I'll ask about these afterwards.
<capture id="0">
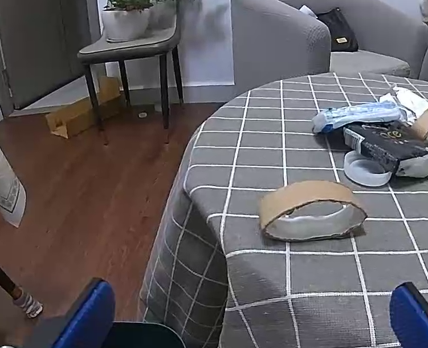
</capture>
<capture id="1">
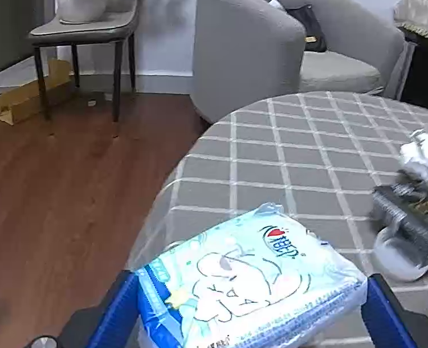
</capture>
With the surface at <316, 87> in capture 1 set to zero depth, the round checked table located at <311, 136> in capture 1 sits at -0.683 metres.
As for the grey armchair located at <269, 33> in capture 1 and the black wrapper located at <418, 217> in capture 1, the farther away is the grey armchair.
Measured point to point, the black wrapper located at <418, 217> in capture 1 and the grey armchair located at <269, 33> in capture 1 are 0.777 metres apart.
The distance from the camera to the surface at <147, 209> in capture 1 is 1.017 metres.
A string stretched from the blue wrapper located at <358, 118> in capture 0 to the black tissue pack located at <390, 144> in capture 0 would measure 0.039 metres.
